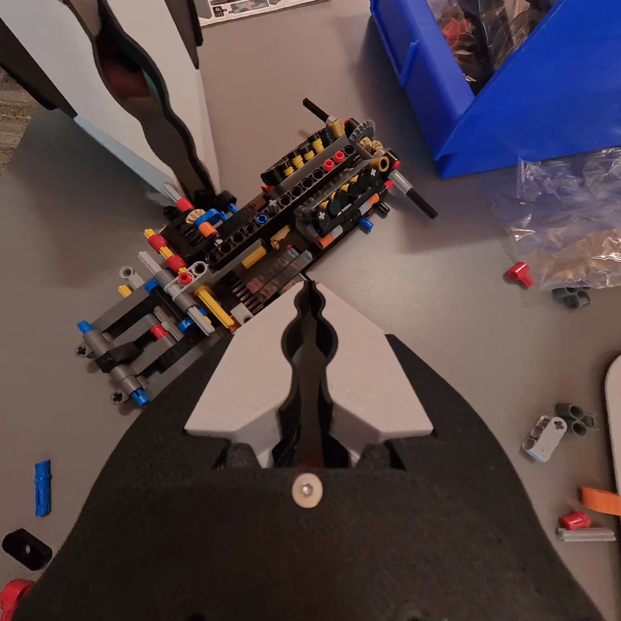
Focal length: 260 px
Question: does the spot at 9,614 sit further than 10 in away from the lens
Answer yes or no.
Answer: No

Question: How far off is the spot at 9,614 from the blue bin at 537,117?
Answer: Estimated: 344 mm.

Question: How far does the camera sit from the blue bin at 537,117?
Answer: Maybe 137 mm.

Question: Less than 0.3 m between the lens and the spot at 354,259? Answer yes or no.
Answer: Yes

